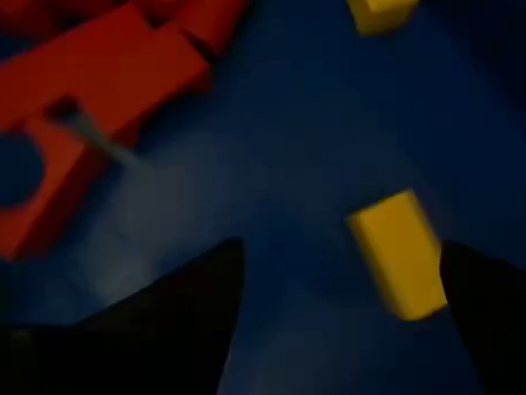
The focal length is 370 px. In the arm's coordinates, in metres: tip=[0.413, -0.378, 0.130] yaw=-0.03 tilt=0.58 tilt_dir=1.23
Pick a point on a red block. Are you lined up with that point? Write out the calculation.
Red block: pixel (2, 5)
Where the gripper would land: (292, 256)
Error right in the image ≈ -0.143 m
Error up in the image ≈ 0.113 m
Image right, in the arm's axes = (cos(yaw), sin(yaw)) = (cos(-0.03), sin(-0.03)) = (1.000, -0.030)
Image up, in the arm's axes = (-sin(yaw), cos(yaw)) = (0.030, 1.000)
Move = error right × image right + error up × image up = -0.143 × (1.000, -0.030) + 0.113 × (0.030, 1.000) = (-0.140, 0.117) m
New position = tip + move = (0.413, -0.378) + (-0.140, 0.117) = (0.273, -0.261) m
Distance to move = √((-0.140)² + 0.117²) = 0.182 m
Lined up (within 0.02 m)? 0.182 ≥ 0.02, so no
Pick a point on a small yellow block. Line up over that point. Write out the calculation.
Small yellow block: pixel (381, 1)
Where the gripper would land: (292, 256)
Error right in the image ≈ 0.039 m
Error up in the image ≈ 0.133 m
Image right, in the arm's axes = (cos(yaw), sin(yaw)) = (cos(-0.03), sin(-0.03)) = (1.000, -0.030)
Image up, in the arm's axes = (-sin(yaw), cos(yaw)) = (0.030, 1.000)
Move = error right × image right + error up × image up = 0.039 × (1.000, -0.030) + 0.133 × (0.030, 1.000) = (0.043, 0.132) m
New position = tip + move = (0.413, -0.378) + (0.043, 0.132) = (0.456, -0.246) m
Distance to move = √(0.043² + 0.132²) = 0.139 m
Lined up to begin with (within 0.02 m)? 0.139 ≥ 0.02, so no
